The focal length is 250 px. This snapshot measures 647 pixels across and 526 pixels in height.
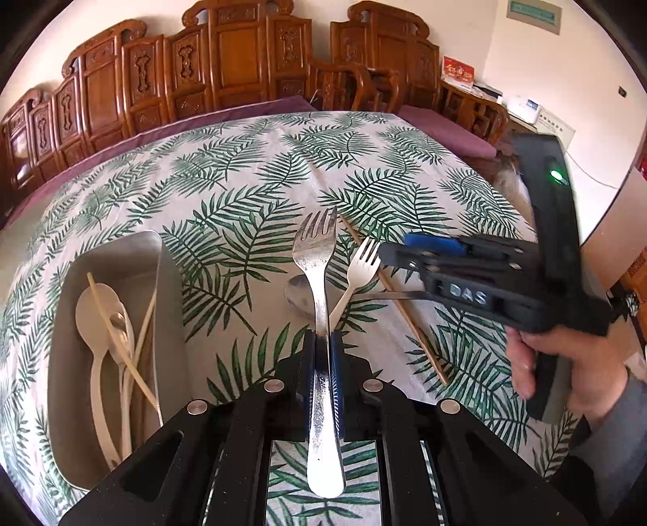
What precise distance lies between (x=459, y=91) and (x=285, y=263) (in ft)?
4.79

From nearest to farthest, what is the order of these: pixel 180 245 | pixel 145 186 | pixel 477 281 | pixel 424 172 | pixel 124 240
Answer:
pixel 477 281 < pixel 124 240 < pixel 180 245 < pixel 145 186 < pixel 424 172

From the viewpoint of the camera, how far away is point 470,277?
0.11 m

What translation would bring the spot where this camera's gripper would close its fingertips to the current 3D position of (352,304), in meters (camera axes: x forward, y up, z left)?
(0.080, 0.010, -0.025)

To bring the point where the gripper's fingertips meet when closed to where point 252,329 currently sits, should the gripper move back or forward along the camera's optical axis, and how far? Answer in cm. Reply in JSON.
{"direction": "forward", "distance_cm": 5.9}

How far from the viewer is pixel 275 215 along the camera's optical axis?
0.885 feet

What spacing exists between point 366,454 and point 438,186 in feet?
1.22

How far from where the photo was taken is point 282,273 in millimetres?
224

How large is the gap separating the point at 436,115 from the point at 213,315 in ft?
4.62

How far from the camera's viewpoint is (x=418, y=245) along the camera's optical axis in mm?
199

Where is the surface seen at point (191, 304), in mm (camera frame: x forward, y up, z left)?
(196, -25, 115)

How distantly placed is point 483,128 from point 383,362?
1.35 meters

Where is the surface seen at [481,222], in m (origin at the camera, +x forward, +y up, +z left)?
(0.304, 0.077, -0.230)

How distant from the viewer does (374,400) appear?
72mm

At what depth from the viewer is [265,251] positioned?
0.783 feet

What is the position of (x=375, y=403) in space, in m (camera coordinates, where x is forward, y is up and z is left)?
(0.071, -0.041, -0.017)

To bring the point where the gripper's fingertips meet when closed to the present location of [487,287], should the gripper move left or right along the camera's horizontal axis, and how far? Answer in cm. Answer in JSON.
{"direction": "right", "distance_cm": 8.1}

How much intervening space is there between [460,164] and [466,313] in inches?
14.74

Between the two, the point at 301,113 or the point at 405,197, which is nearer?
the point at 405,197

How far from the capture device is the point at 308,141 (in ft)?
1.33

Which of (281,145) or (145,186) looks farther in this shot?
(281,145)

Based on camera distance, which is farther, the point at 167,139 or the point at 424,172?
the point at 167,139

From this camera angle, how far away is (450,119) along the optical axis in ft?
3.56

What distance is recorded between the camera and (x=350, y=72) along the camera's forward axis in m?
0.59

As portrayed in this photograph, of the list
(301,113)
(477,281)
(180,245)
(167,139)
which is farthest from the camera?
(301,113)

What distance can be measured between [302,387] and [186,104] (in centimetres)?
124.3

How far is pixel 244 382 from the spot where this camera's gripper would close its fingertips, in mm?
79
